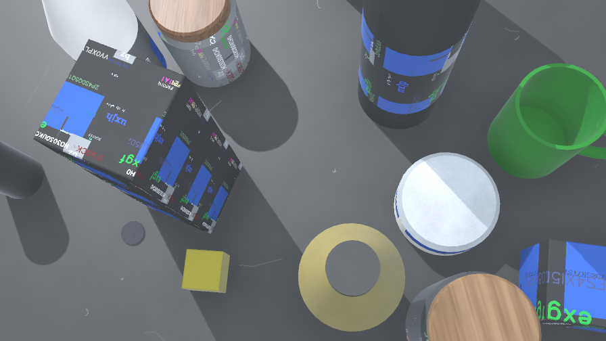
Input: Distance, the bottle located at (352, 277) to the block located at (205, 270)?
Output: 199 mm
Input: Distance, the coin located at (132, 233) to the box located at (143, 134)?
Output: 214 mm
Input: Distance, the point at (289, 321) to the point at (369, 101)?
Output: 202 mm
